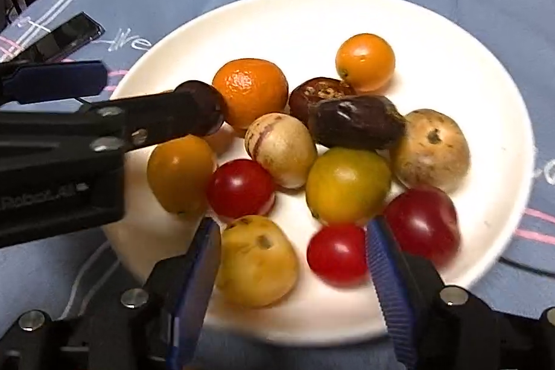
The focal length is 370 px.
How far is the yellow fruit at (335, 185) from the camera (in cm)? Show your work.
Physical span ≈ 3.9 cm
Endpoints: (306, 185), (390, 185)
Apparent span = 390 - 306 = 84 px
Distance from the camera = focal length × physical span / apparent span = 370 × 3.9 / 84 = 17.2 cm
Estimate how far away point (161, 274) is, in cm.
8.6
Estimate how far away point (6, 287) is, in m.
0.167
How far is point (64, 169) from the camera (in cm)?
7.3
